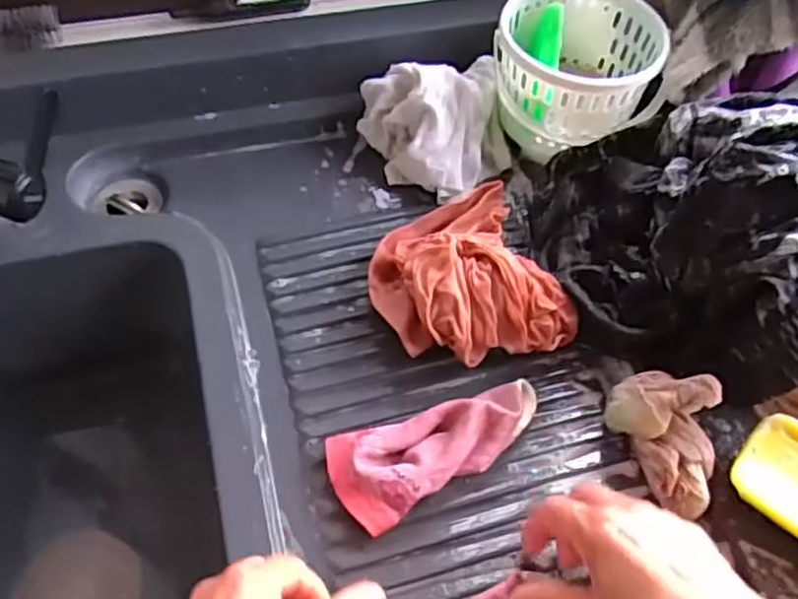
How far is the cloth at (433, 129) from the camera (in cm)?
61.9
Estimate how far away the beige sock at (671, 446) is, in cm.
46.2
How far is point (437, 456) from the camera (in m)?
0.463
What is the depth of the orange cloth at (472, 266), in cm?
53.1
